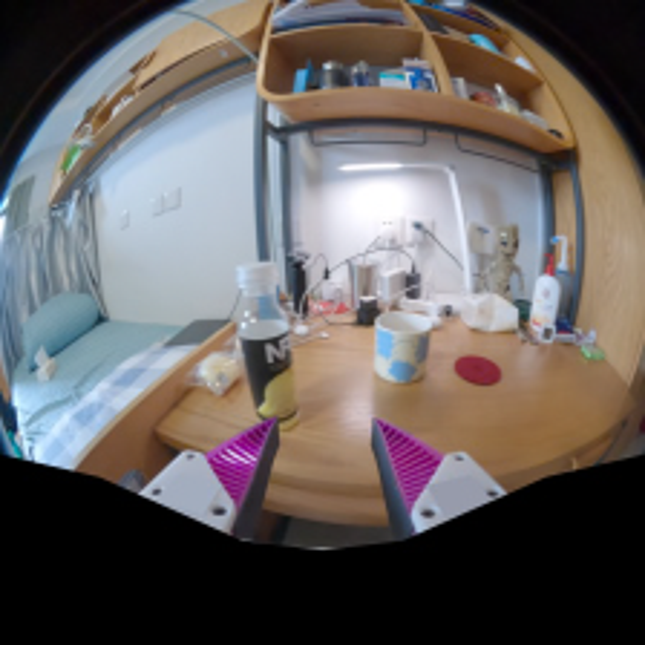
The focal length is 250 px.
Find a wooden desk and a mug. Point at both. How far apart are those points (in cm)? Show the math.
Wooden desk: at (490, 421), depth: about 26.7 cm
Mug: at (404, 349), depth: about 35.3 cm
Offset across the image: about 14.8 cm
Depth offset = 35.3 - 26.7 = 8.6 cm
Total distance = sqrt(offset across the image^2 + depth offset^2) = sqrt(14.8^2 + 8.6^2) = 17.1 cm
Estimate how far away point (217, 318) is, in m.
0.899
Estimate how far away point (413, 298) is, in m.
0.670
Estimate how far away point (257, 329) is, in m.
0.253
